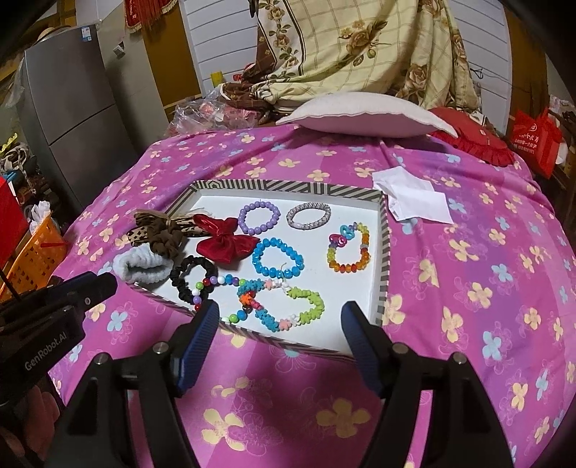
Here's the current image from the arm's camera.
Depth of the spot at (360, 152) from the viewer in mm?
The distance between the lens and the spot at (360, 152) is 449 mm.
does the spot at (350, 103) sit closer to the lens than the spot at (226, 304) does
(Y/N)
N
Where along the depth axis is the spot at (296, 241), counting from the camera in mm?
The spot at (296, 241) is at a depth of 288 mm.
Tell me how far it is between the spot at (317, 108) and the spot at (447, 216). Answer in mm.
The vector from the spot at (317, 108) to the spot at (447, 216) has a length of 351 mm.
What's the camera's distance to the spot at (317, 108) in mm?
Looking through the camera, the spot at (317, 108) is about 420 mm away.
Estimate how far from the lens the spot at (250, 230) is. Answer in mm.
The image puts the spot at (250, 230) at a depth of 306 mm.
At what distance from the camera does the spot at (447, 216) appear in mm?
The distance from the camera to the spot at (447, 216) comes out to 271 mm.
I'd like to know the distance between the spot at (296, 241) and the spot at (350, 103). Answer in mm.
The estimated distance from the spot at (350, 103) to the spot at (296, 241) is 367 mm.
